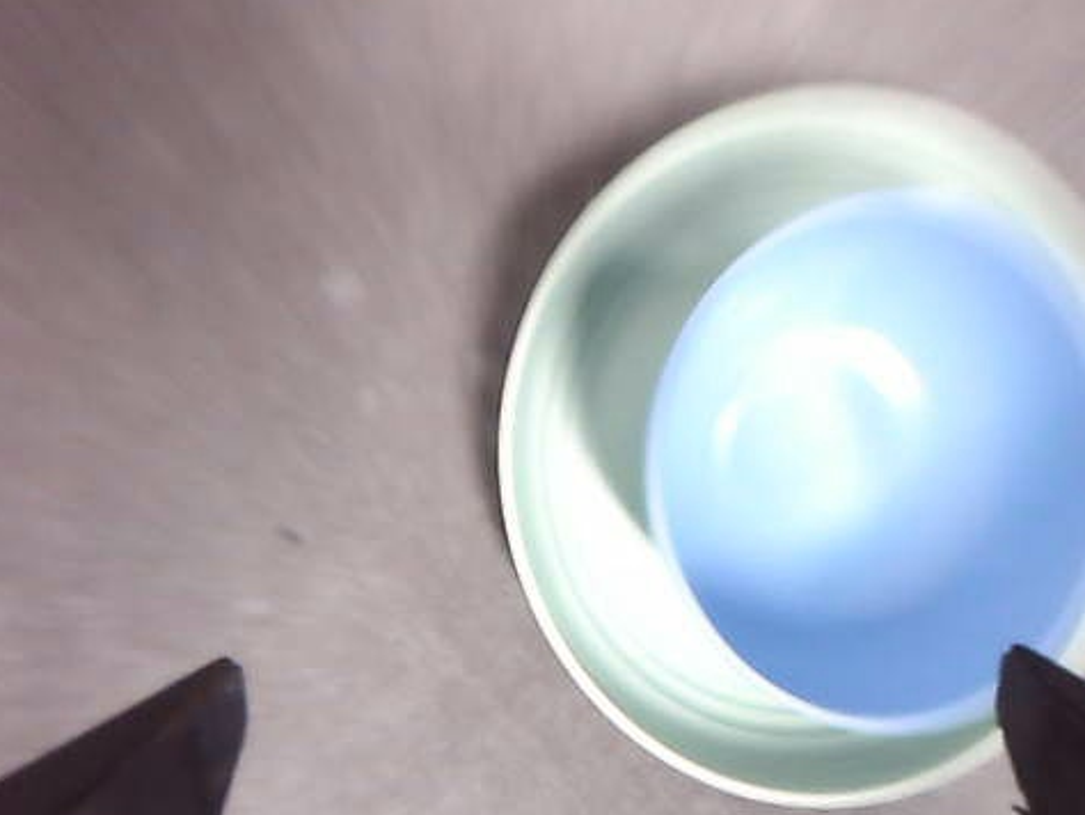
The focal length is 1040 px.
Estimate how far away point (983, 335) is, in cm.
28.8
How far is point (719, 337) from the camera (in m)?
0.299
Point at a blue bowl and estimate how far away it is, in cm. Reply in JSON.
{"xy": [880, 447], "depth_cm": 31.4}
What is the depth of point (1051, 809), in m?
0.109
